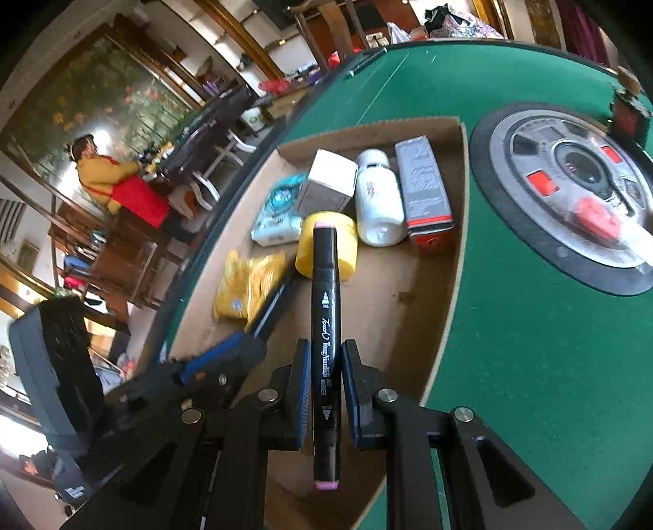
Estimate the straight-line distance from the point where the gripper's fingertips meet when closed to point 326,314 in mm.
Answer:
26

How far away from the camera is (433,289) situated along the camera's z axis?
0.467 feet

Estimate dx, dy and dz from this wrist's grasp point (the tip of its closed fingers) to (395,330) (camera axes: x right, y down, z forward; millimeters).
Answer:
(43, -7, 16)

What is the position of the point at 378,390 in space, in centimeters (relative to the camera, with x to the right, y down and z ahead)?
(2.0, 3.9, 8.3)

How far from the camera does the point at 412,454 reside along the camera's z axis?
5.2 centimetres

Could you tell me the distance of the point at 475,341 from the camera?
0.397ft

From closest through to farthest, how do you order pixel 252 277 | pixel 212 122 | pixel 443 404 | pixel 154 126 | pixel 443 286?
pixel 443 404, pixel 443 286, pixel 252 277, pixel 212 122, pixel 154 126

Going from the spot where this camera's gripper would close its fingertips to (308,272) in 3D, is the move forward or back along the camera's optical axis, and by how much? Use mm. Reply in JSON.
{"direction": "forward", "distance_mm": 37}

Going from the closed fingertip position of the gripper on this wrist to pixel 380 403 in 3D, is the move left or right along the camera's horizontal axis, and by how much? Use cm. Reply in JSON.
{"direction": "right", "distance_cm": 1.8}

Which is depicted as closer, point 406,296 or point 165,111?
point 406,296

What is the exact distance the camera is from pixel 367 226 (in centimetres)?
15.1

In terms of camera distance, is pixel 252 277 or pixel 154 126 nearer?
pixel 252 277

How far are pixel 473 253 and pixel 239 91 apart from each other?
1846 mm

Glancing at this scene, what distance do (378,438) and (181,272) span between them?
0.350 m

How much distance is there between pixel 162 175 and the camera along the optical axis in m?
1.205

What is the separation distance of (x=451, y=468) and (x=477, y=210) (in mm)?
163

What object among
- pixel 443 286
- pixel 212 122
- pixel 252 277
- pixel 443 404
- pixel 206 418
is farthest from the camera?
pixel 212 122

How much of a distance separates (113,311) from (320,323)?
3.388m

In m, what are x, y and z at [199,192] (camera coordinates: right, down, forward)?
(-1.133, -0.821, 2.005)

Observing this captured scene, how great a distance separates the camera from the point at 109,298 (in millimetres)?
2231

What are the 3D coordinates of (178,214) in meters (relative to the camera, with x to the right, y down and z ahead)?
(-1.581, -0.736, 2.369)

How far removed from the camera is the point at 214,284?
0.745 feet

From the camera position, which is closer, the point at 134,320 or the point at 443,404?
the point at 443,404

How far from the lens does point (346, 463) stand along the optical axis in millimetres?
121

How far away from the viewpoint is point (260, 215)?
0.229 m

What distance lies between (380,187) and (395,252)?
45 mm

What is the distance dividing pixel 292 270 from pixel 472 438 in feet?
0.505
